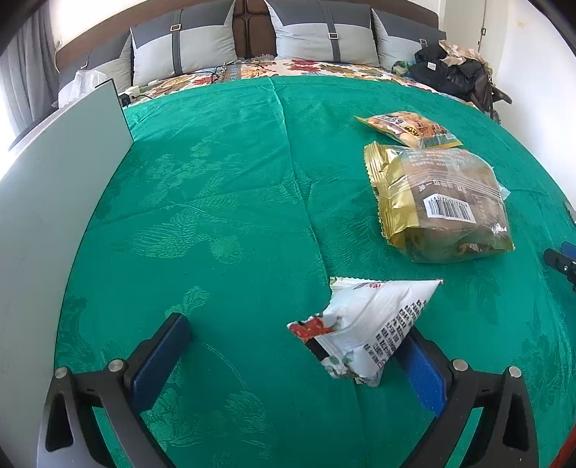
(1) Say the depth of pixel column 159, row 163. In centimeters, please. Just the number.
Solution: 20.4
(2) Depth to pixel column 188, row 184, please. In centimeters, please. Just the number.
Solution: 17.9
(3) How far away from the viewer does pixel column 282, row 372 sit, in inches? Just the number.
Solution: 3.7
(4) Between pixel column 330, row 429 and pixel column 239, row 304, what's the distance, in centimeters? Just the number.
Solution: 8.0
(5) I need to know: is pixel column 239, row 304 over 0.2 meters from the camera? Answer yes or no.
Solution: no
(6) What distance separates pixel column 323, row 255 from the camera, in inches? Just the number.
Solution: 5.3
